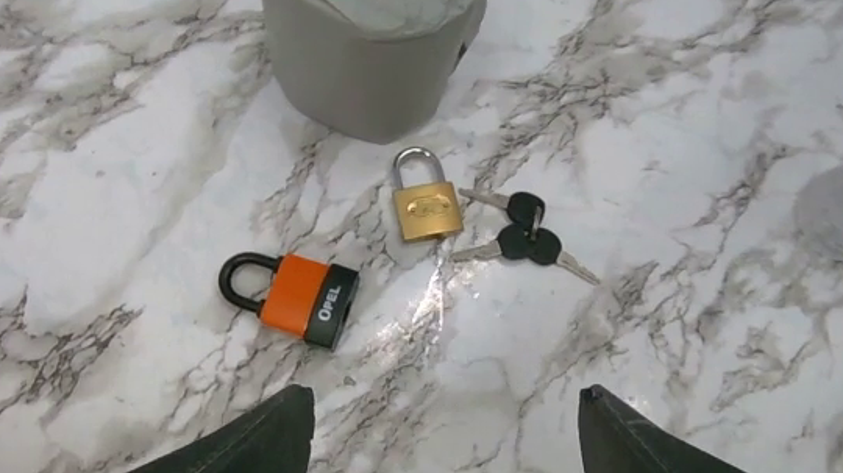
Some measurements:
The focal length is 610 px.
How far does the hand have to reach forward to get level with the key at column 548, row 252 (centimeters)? 19.3 centimeters
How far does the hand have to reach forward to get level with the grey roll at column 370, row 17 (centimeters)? 18.9 centimeters
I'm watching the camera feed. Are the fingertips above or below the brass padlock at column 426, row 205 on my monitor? below
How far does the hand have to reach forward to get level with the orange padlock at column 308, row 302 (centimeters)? 13.5 centimeters
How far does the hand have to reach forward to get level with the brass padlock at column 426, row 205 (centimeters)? 20.2 centimeters
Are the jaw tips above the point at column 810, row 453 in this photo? yes
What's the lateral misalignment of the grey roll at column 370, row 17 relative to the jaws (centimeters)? left by 3.7 centimeters
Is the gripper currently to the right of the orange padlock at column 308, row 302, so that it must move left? yes
